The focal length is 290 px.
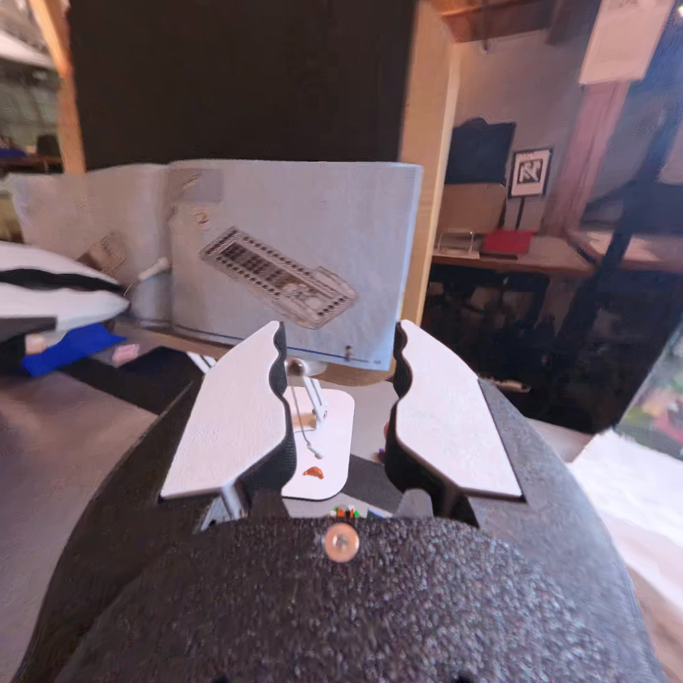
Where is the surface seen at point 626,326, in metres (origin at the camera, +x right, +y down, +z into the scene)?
(1.555, -0.083, 1.565)

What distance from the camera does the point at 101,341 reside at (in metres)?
0.523

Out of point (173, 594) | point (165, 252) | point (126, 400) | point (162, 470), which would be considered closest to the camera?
point (173, 594)

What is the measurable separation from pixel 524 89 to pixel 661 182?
1.906 m

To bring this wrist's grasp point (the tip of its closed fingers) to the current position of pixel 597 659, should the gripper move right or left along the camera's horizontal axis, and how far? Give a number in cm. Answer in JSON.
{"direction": "right", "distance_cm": 3.4}

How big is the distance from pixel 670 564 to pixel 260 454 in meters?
0.243

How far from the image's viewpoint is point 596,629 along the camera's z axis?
4.3 cm

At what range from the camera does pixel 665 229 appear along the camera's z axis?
148.2 cm

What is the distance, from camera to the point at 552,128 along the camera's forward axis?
2199mm

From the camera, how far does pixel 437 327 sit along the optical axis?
7.059 feet

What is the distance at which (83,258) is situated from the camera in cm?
25.6

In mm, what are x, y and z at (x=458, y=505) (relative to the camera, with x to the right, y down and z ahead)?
(25, 36, 63)

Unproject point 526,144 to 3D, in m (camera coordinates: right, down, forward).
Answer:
(1.447, -1.539, 2.244)

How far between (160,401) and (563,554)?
467 millimetres

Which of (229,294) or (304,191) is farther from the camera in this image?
(229,294)

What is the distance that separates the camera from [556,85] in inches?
95.19

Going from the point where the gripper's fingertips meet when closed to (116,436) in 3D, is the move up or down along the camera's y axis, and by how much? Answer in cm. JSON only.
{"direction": "down", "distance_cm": 12.5}

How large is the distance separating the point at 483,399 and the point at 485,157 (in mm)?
1396

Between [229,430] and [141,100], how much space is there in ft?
0.936

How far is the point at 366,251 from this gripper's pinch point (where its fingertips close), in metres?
0.068

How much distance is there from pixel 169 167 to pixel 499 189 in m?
1.373

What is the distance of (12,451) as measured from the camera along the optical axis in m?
0.332

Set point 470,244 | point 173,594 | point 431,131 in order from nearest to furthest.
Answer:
point 173,594, point 431,131, point 470,244

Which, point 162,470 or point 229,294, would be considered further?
point 229,294

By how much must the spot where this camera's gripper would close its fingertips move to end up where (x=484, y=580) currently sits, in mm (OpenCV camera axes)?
(23, 46, -99)

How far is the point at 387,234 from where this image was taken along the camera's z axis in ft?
0.594

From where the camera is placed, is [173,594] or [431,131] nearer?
[173,594]
